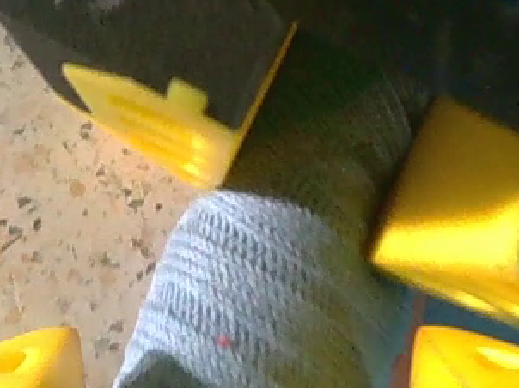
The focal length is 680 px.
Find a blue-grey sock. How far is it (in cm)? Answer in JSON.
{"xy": [267, 339], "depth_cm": 9.2}
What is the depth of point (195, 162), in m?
0.081
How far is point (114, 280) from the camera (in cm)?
12.3
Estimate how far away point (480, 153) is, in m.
0.080
